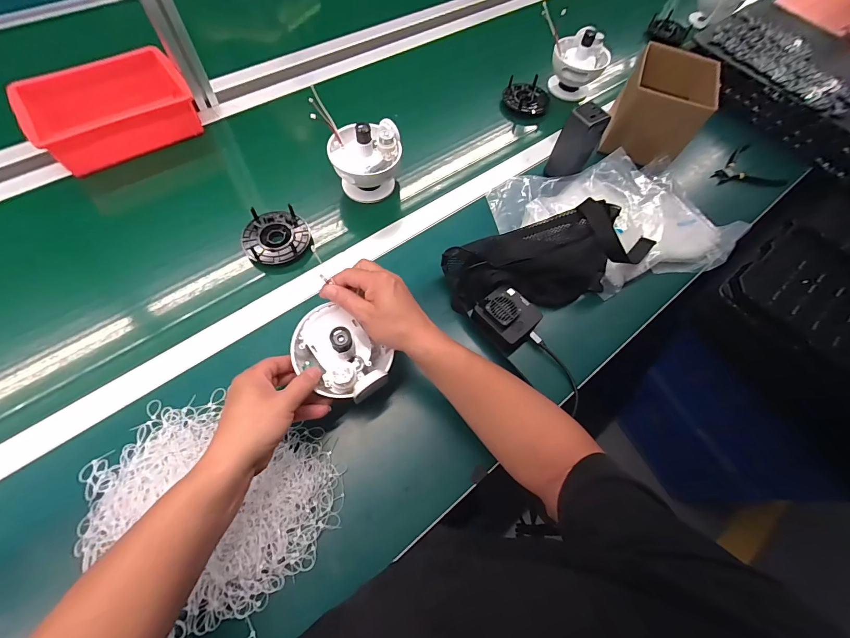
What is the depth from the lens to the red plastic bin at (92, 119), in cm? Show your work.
Opposite edges: (24, 136), (187, 84)
Real span across the view ~ 30.6 cm
Apparent span = sqrt((187 - 24)**2 + (136 - 84)**2) = 171 px
Focal length ~ 360 px
Distance = focal length * real span / apparent span = 360 * 30.6 / 171 = 64.4 cm
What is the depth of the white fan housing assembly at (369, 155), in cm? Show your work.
Opposite edges: (363, 122), (363, 203)
Real span across the view ~ 13.8 cm
Apparent span = 203 - 122 = 81 px
Distance = focal length * real span / apparent span = 360 * 13.8 / 81 = 61.3 cm
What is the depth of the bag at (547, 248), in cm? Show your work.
Opposite edges: (452, 308), (648, 239)
Real span across the view ~ 31.0 cm
Apparent span = sqrt((648 - 452)**2 + (308 - 239)**2) = 208 px
Distance = focal length * real span / apparent span = 360 * 31.0 / 208 = 53.7 cm
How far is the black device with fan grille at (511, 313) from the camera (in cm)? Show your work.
Opposite edges: (488, 295), (529, 336)
Real span across the view ~ 8.4 cm
Apparent span = sqrt((529 - 488)**2 + (336 - 295)**2) = 58 px
Distance = focal length * real span / apparent span = 360 * 8.4 / 58 = 52.1 cm
